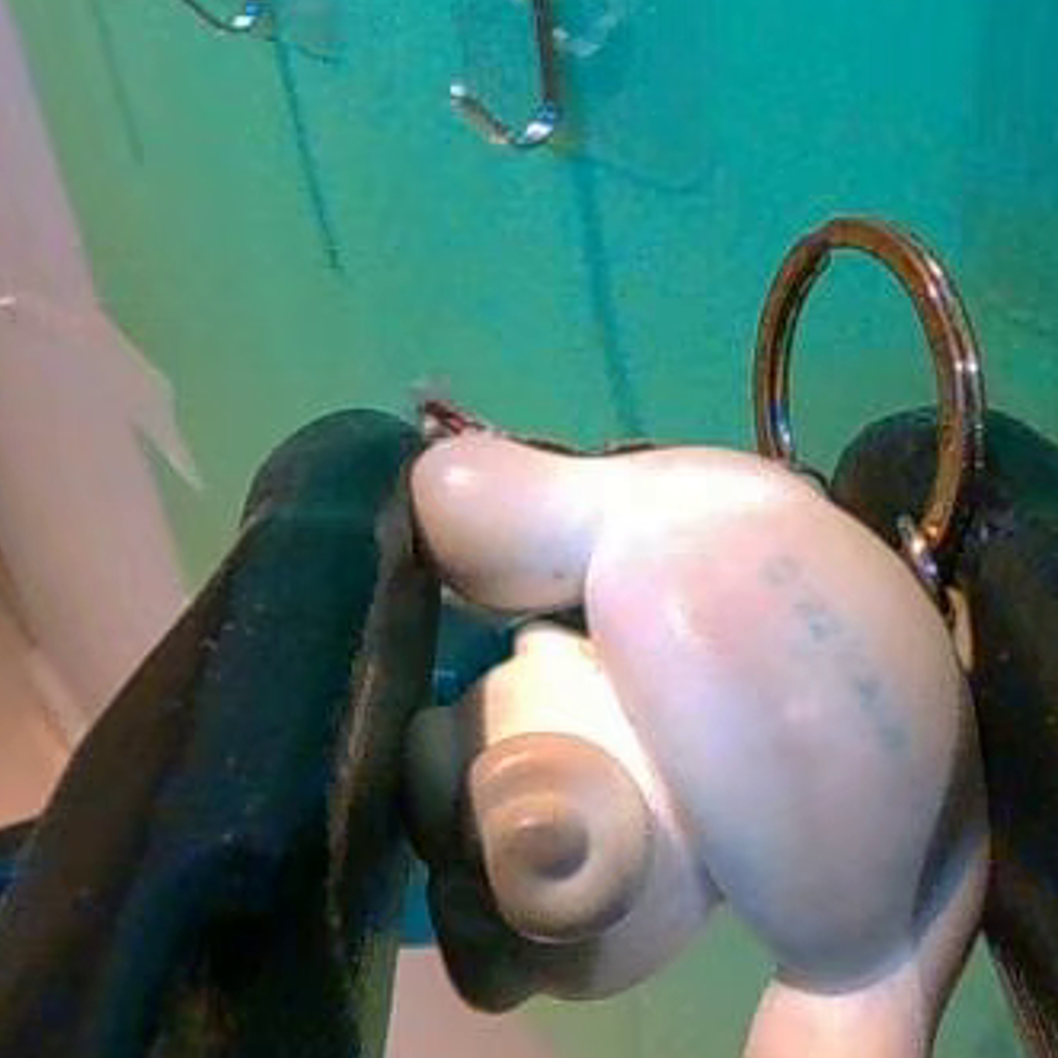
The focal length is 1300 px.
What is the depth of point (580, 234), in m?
0.185
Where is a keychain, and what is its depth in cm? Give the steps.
Position in the image: (749, 736)
Edge pixels: (471, 692), (966, 692)
Apparent size = 966 - 471 = 495 px
Physical size ~ 3.0 cm
Depth = focal length * physical size / apparent size = 1300 * 3.0 / 495 = 7.9 cm
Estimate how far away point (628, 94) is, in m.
0.165
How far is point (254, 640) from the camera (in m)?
0.070
